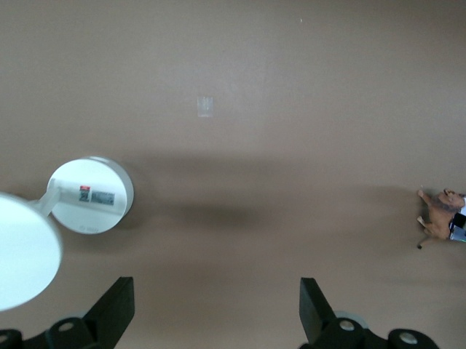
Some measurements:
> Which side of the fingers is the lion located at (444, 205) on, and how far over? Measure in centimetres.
34.5 centimetres right
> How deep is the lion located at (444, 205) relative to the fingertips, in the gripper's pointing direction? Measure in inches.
roughly 11.2 inches
